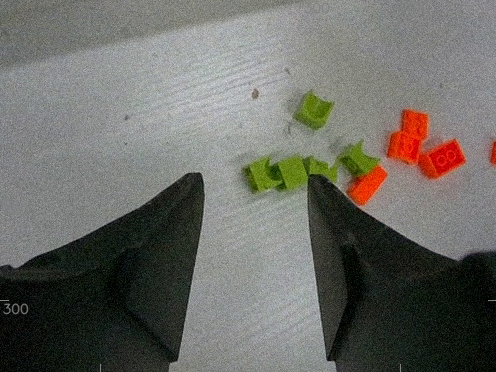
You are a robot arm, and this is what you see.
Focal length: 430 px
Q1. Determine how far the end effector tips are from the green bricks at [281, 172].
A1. 6.9 cm away.

